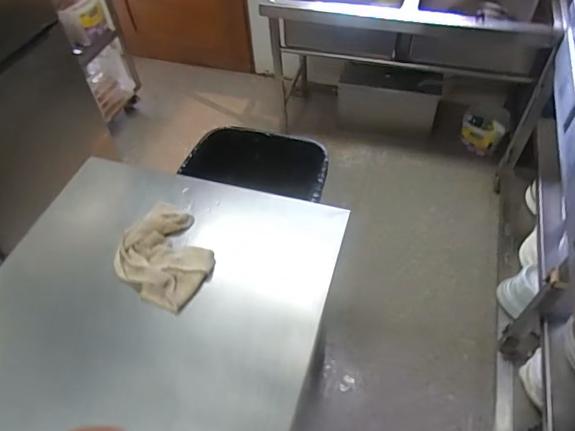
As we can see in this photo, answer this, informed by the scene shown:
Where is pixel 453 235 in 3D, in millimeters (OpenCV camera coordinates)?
(746, 92, 2004)

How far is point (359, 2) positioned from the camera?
1906 mm

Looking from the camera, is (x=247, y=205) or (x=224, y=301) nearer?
(x=224, y=301)

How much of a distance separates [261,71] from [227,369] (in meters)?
2.294

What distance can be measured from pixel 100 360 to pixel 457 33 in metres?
2.014

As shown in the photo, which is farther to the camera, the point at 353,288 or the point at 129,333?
the point at 353,288

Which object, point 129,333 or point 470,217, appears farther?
point 470,217

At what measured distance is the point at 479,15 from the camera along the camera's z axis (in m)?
1.713

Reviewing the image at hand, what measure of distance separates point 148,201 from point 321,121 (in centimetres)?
145.3

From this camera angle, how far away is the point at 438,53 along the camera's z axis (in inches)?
83.56

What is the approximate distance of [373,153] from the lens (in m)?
2.447

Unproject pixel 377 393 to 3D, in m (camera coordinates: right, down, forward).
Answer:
(0.321, 0.632, 1.583)

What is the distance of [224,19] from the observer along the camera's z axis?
257.8 centimetres

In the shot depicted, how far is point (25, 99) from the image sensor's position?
153.9cm

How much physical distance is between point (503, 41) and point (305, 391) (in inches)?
72.72

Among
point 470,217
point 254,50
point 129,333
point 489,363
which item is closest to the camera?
point 129,333

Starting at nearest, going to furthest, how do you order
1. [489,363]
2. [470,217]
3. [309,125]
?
[489,363]
[470,217]
[309,125]

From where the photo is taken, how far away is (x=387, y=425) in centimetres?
152.2

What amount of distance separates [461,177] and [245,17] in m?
1.497

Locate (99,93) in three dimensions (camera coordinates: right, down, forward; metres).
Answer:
(-0.977, -0.633, 2.316)

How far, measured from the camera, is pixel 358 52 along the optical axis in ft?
6.562

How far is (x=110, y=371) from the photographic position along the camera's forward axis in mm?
810

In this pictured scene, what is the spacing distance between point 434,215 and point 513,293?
570mm
